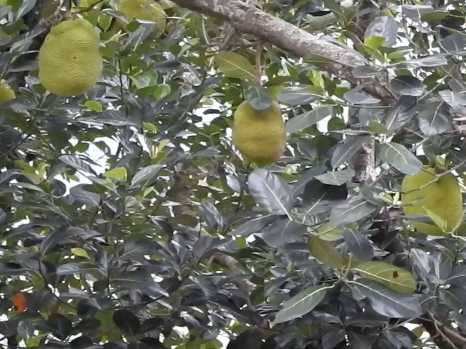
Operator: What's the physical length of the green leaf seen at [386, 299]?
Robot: Around 1 ft long.
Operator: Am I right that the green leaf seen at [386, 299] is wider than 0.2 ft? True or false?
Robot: True.
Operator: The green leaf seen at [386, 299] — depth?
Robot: That's 15 ft.
